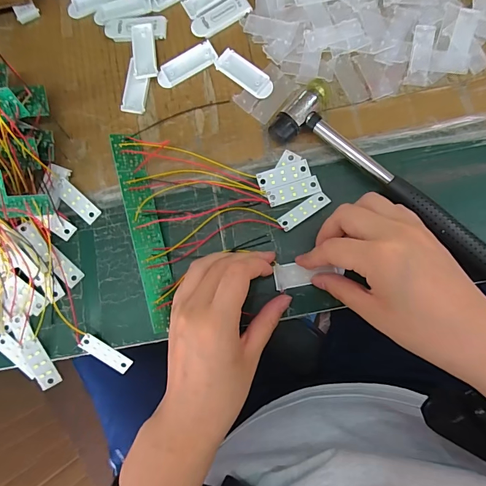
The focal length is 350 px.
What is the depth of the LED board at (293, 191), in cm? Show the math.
Opposite edges: (267, 199), (319, 183)
Real span: about 4.7 cm
Span in pixels = sqrt((319 - 267)^2 + (199 - 183)^2) = 54 px
Depth = focal length * real span / span in pixels = 350 * 4.7 / 54 = 30.5 cm
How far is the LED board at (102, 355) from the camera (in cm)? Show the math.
Opposite edges: (81, 338), (129, 368)
Real span: about 4.8 cm
Span in pixels = sqrt((129 - 81)^2 + (368 - 338)^2) = 57 px
Depth = focal length * real span / span in pixels = 350 * 4.8 / 57 = 29.5 cm
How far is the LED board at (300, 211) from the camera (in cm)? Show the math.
Opposite edges: (280, 226), (326, 195)
Real span: about 4.7 cm
Span in pixels = sqrt((326 - 280)^2 + (226 - 195)^2) = 55 px
Depth = focal length * real span / span in pixels = 350 * 4.7 / 55 = 29.9 cm
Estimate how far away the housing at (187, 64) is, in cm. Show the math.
Opposite edges: (157, 81), (214, 49)
Real span: about 6.0 cm
Span in pixels = sqrt((214 - 157)^2 + (81 - 49)^2) = 65 px
Depth = focal length * real span / span in pixels = 350 * 6.0 / 65 = 32.3 cm
